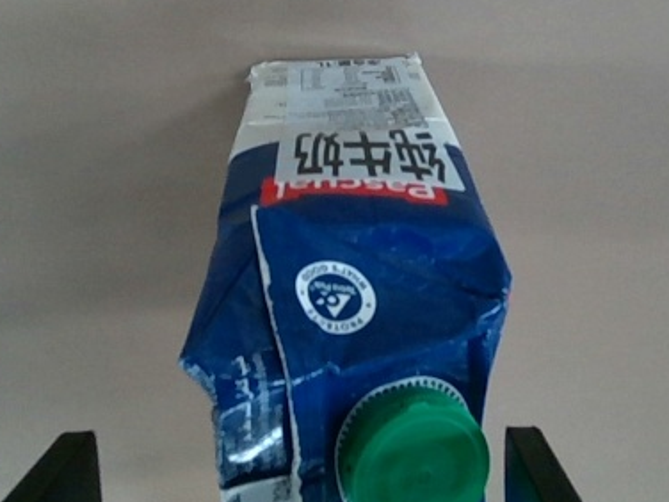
Q1. distance the blue milk @ (x=354, y=292) and the spot at pixel (x=330, y=431)
A1. 0.028 meters

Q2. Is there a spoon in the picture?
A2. No, there isn't.

Q3. Find the depth of the spot at pixel (x=48, y=161).
A3. 0.319 meters

Q4. Determine the distance from the spot at pixel (x=545, y=276) to the spot at pixel (x=643, y=136).
A4. 0.087 meters

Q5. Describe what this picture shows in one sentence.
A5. A blue and white Pascual milk carton with a green screw cap is on a plain, light brownish-grey surface, with two dark gripper fingers at the bottom of the view.

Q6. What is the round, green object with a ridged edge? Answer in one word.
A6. Cap

